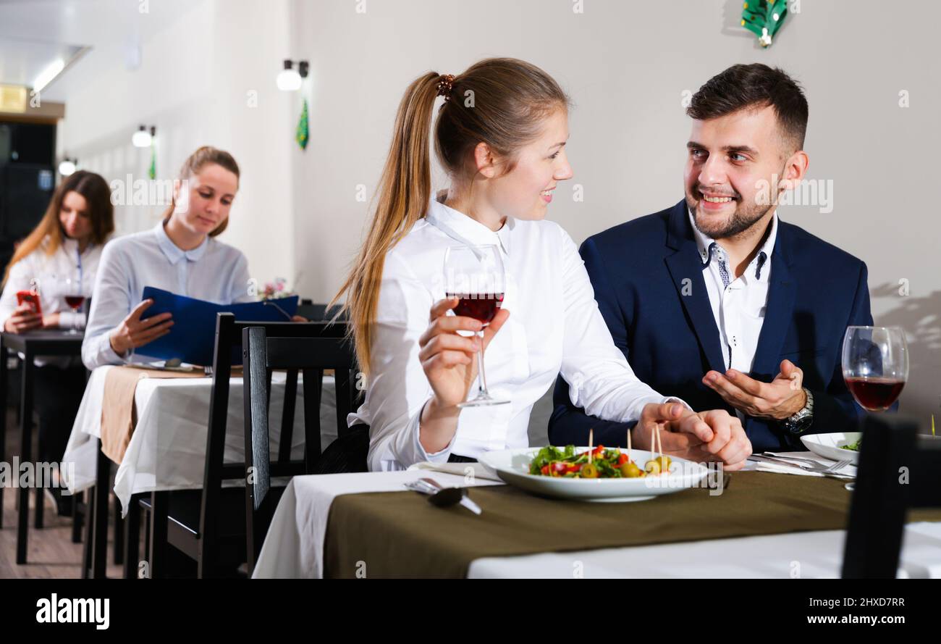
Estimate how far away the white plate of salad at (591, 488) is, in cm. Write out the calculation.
Opposite edges: (482, 465), (706, 471)
Actual span ≈ 26.0 cm
Span in pixels = √((706 - 482)² + (471 - 465)²) = 224 px
Focal length ≈ 920 px
Depth = focal length × actual span / span in pixels = 920 × 26.0 / 224 = 106.8 cm
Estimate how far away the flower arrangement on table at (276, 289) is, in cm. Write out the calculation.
Opposite edges: (258, 296), (291, 288)
Actual span ≈ 19.5 cm
Span in pixels = √((291 - 258)² + (296 - 288)²) = 34 px
Depth = focal length × actual span / span in pixels = 920 × 19.5 / 34 = 527.6 cm
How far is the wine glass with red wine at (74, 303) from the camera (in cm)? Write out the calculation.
Opposite edges: (76, 282), (84, 326)
Actual span ≈ 19.6 cm
Span in pixels = √((84 - 76)² + (326 - 282)²) = 45 px
Depth = focal length × actual span / span in pixels = 920 × 19.6 / 45 = 400.7 cm
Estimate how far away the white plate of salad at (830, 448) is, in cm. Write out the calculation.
Opposite edges: (802, 444), (858, 451)
Actual span ≈ 8.5 cm
Span in pixels = √((858 - 802)² + (451 - 444)²) = 56 px
Depth = focal length × actual span / span in pixels = 920 × 8.5 / 56 = 139.6 cm
